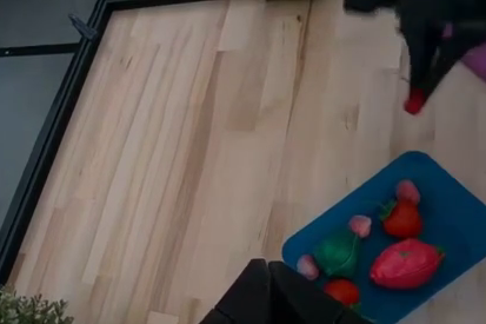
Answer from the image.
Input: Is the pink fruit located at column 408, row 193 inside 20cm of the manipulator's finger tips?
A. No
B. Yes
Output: A
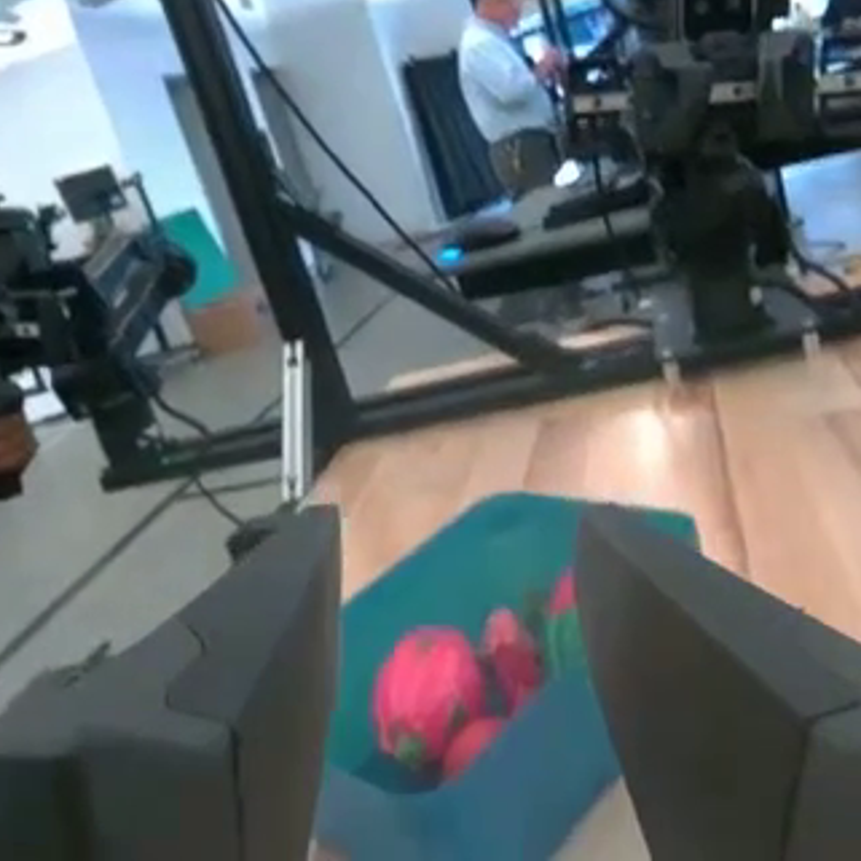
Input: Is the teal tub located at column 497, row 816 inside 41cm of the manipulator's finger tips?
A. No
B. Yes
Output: B
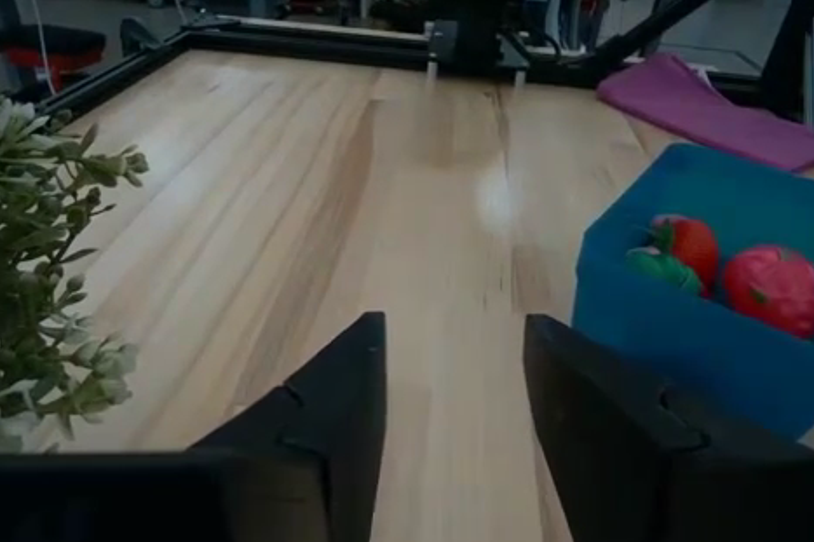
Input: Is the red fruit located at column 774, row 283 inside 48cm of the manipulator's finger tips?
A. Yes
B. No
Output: A
